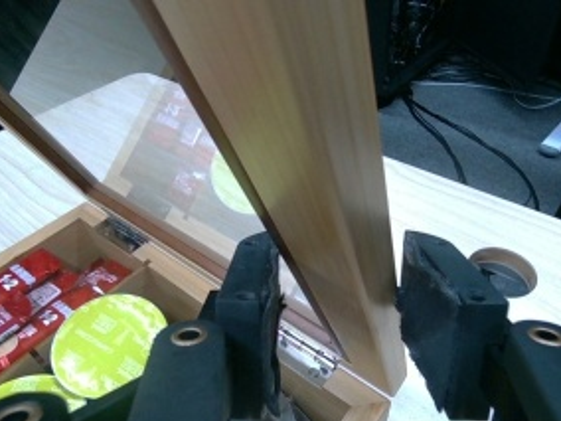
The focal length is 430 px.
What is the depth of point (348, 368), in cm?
19.1
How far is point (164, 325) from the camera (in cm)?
21.5
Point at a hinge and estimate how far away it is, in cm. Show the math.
Location: (309, 358)
Edge pixels: (293, 368), (311, 340)
Size in pixels = √((311 − 293)² + (368 − 340)²) = 33 px
True size ≈ 1.6 cm
Distance = focal length × true size ÷ size in pixels = 430 × 1.6 ÷ 33 = 20.8 cm
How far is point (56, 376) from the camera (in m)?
0.194
